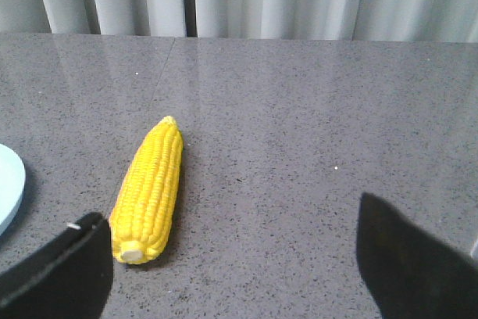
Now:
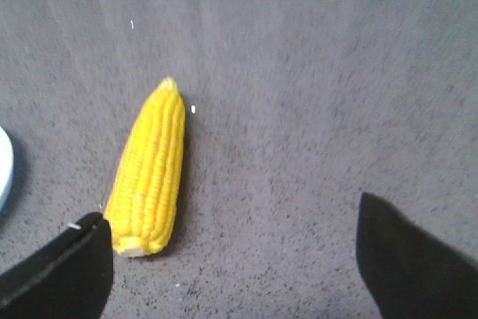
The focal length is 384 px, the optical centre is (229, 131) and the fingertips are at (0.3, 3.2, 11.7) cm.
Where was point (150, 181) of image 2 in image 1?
[150, 194]
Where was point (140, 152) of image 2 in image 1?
[142, 171]
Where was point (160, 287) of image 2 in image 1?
[153, 293]
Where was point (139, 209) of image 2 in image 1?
[140, 215]
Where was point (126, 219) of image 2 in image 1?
[127, 223]
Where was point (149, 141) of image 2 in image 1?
[151, 162]
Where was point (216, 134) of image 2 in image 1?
[209, 165]
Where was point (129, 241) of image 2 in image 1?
[129, 245]
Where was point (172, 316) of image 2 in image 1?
[163, 317]
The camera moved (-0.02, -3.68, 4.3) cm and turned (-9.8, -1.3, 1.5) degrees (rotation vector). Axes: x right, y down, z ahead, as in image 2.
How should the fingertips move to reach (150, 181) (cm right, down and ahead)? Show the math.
Match in image 1: (150, 194)
Lens distortion: small
With the camera's turn undone = (150, 194) rotated by (9.8, 1.3, -1.5) degrees = (161, 130)
Disparity in y = 130 − 181 = -51 px
Pixels from centre = 130 − 131 = -1 px
Depth = (focal length × move down − pixels from centre × move ahead) ÷ disparity = (384 × (-3.68) − (-1) × 4.3) ÷ (-51) = (-1413.12 − (-4.3)) ÷ (-51) = -1408.82 ÷ (-51) = 27.6 cm
Right of the camera = (x − centre x) × depth ÷ focal length = (150 − 229) × 27.6 ÷ 384 = -5.7 cm
Down from the camera = (y − centre y) × depth ÷ focal length = (181 − 131) × 27.6 ÷ 384 = 3.6 cm
From the fingertips = (right, down, depth) − fingertips = (-5.7, 3.6, 27.6) − (0.3, 3.2, 11.7) = (-6.0, 0.4, 15.9) cm
Would closing now pinch that exact spot? no
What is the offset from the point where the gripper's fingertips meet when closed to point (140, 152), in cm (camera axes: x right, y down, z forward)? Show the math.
Match in image 1: (142, 171)
Lens distortion: small
With the camera's turn undone = (142, 171) rotated by (9.8, 1.3, -1.5) degrees = (152, 107)
Disparity in y = 107 − 152 = -45 px
Pixels from centre = 107 − 131 = -24 px
Depth = (focal length × move down − pixels from centre × move ahead) ÷ disparity = (384 × (-3.68) − (-24) × 4.3) ÷ (-45) = (-1413.12 − (-103.2)) ÷ (-45) = -1309.92 ÷ (-45) = 29.1 cm
Right of the camera = (x − centre x) × depth ÷ focal length = (140 − 229) × 29.1 ÷ 384 = -6.7 cm
Down from the camera = (y − centre y) × depth ÷ focal length = (152 − 131) × 29.1 ÷ 384 = 1.6 cm
From the fingertips = (right, down, depth) − fingertips = (-6.7, 1.6, 29.1) − (0.3, 3.2, 11.7) = (-7.0, -1.6, 17.4) cm
Would closing now pinch that exact spot? no
